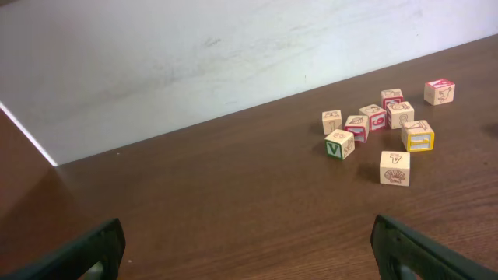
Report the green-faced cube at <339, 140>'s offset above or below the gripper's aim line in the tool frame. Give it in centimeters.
down by 8.5 centimeters
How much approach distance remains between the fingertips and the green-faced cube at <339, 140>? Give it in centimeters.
approx. 25.2 centimeters
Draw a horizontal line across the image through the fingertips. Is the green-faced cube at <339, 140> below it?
no
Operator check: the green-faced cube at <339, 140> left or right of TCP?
right
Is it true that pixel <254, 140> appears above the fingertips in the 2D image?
yes
